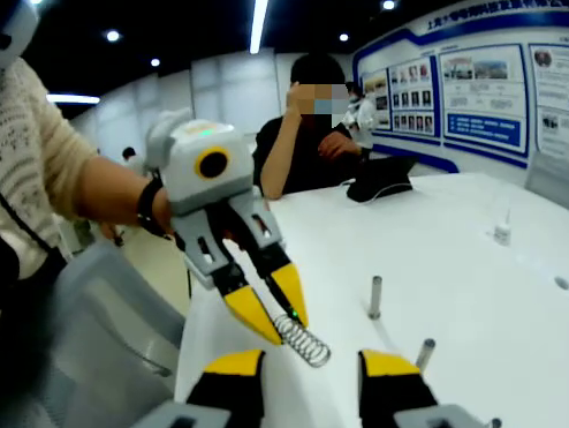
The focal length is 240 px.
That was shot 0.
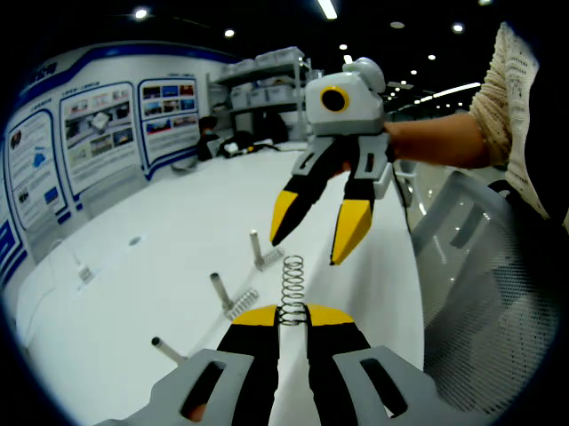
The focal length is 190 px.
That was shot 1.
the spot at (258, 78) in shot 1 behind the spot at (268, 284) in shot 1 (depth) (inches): 81.9
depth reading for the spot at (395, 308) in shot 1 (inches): 7.4
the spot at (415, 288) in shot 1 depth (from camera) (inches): 8.1
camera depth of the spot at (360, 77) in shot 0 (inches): 152.2
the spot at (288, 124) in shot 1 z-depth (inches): 89.2
